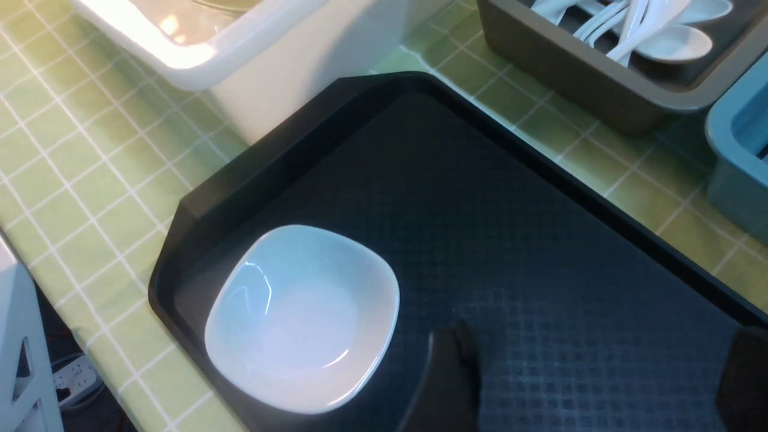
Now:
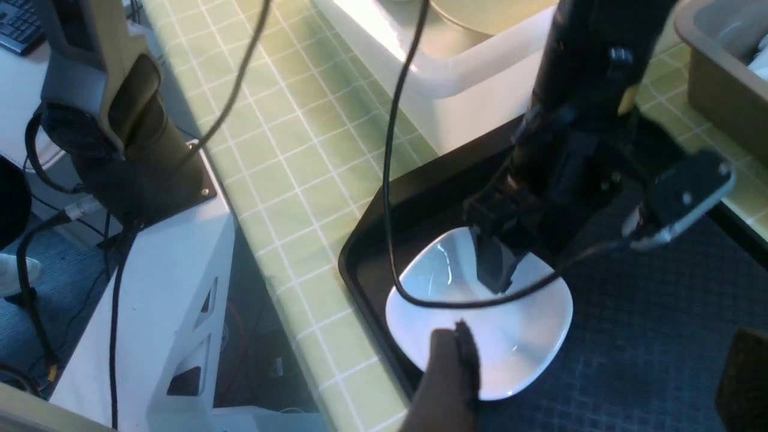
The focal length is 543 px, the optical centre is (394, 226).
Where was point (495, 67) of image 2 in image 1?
[262, 48]
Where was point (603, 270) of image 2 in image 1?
[429, 239]
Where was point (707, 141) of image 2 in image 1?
[510, 84]
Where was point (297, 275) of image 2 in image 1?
[106, 320]
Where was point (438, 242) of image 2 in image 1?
[253, 249]
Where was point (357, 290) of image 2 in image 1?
[176, 322]
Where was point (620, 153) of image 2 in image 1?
moved
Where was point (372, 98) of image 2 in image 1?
[163, 96]
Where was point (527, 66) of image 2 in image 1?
[308, 38]
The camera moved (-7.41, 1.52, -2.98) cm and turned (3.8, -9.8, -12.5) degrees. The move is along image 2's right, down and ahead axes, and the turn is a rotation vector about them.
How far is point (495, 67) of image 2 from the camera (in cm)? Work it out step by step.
In image 1: (262, 48)
Lens distortion: small
Corrected for the turn = (262, 48) rotated by (-3.8, 9.8, 12.5) degrees = (394, 77)
Disparity in x = 394 - 495 = -101 px
Pixels from centre = 394 - 394 = 0 px
Depth = (focal length × move right - pixels from centre × move ahead) / disparity = (543 × (-7.41) - 0 × (-2.98)) / (-101) = (-4023.63 - 0) / (-101) = -4023.63 / (-101) = 39.8 cm
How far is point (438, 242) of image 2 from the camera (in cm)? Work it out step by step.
In image 1: (253, 249)
Lens distortion: small
Corrected for the turn = (253, 249) rotated by (-3.8, 9.8, 12.5) degrees = (342, 263)
Disparity in x = 342 - 438 = -96 px
Pixels from centre = 342 - 394 = -52 px
Depth = (focal length × move right - pixels from centre × move ahead) / disparity = (543 × (-7.41) - (-52) × (-2.98)) / (-96) = (-4023.63 - 154.96) / (-96) = -4178.59 / (-96) = 43.5 cm
